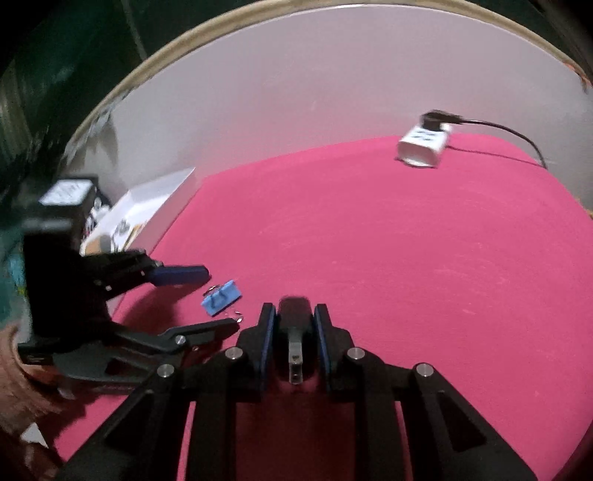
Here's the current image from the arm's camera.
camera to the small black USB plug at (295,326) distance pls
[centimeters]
10.7cm

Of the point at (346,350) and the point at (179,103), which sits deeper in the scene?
the point at (179,103)

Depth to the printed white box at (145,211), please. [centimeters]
38.0cm

